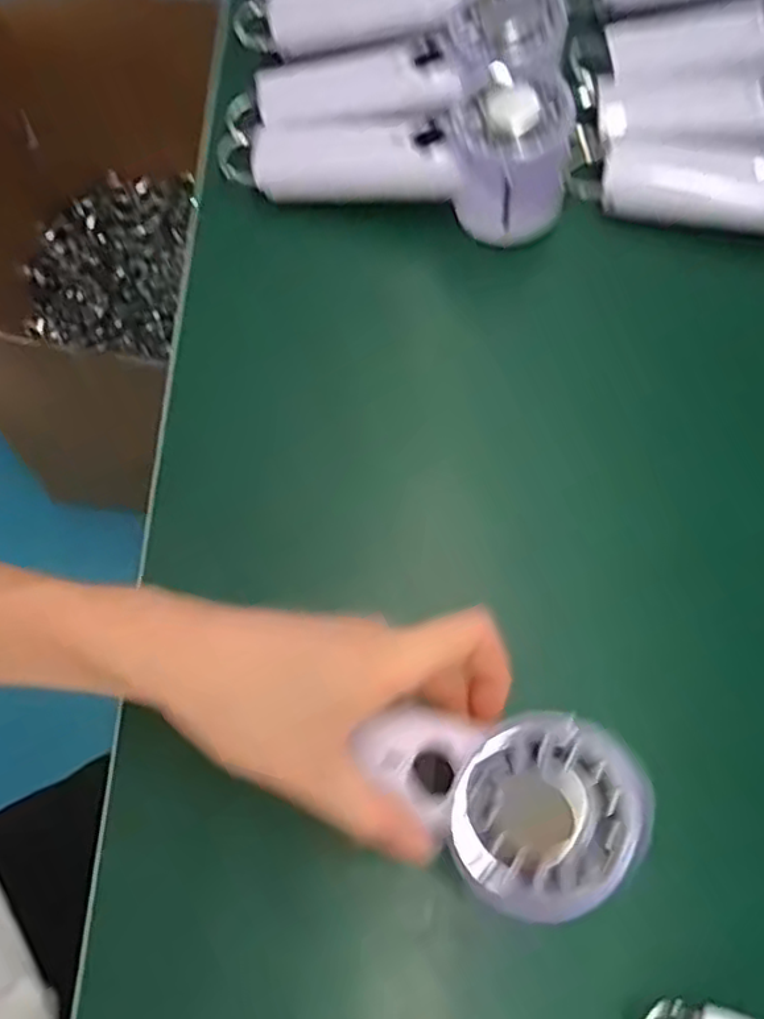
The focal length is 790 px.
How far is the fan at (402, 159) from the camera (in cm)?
43.9
